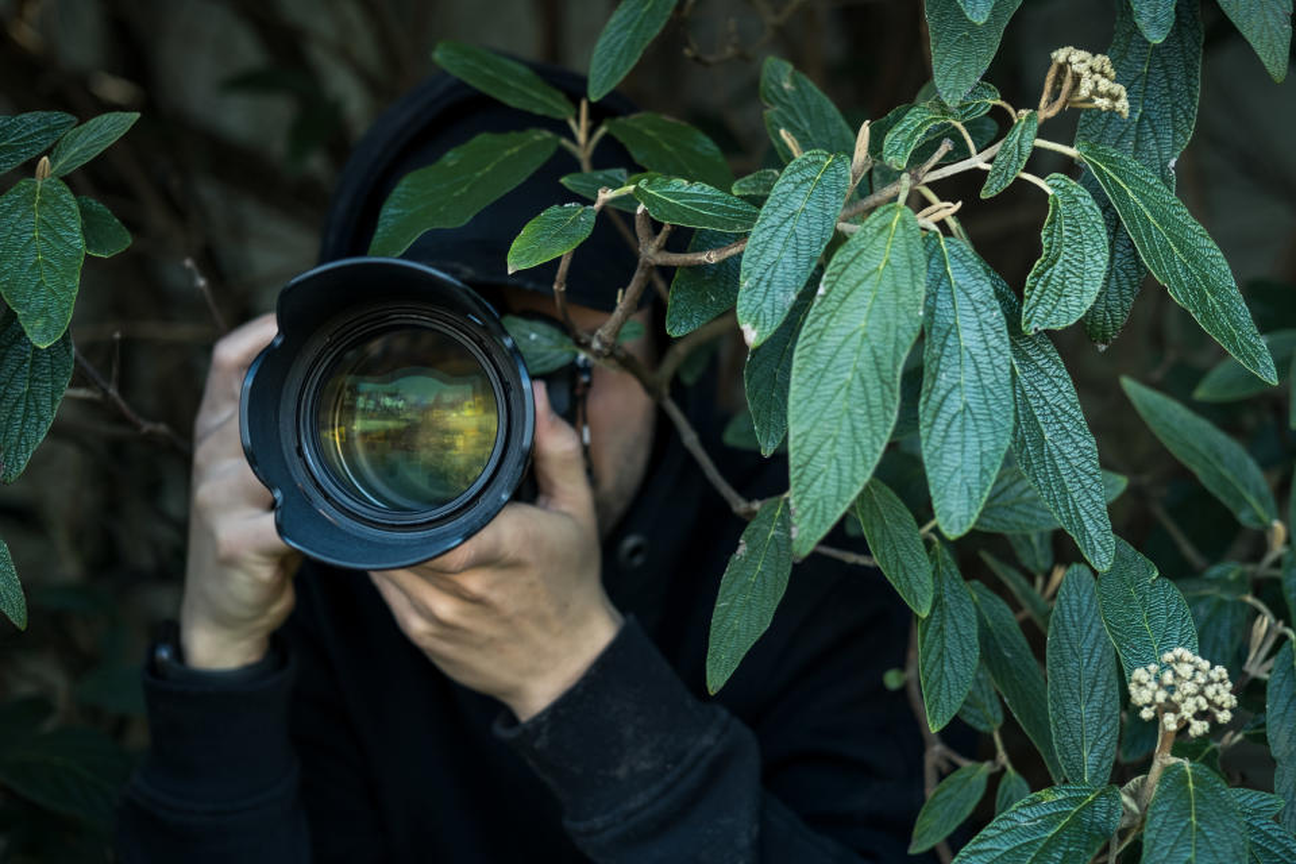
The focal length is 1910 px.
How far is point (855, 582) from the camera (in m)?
0.850
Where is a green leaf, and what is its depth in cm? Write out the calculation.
Location: (852, 367)
Edge pixels: (806, 554), (890, 205)
Span in the image = √((890 - 806)² + (554 - 205)²) = 359 px
Physical span ≈ 9.7 cm
Depth = focal length · physical span / span in the image = 1910 · 9.7 / 359 = 51.6 cm
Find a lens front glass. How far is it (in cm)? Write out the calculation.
Location: (408, 420)
Edge pixels: (362, 500), (454, 338)
Span in the image = √((454 - 362)² + (500 - 338)²) = 186 px
Physical span ≈ 6.9 cm
Depth = focal length · physical span / span in the image = 1910 · 6.9 / 186 = 70.9 cm
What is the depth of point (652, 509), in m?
0.875
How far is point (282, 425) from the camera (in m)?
0.681
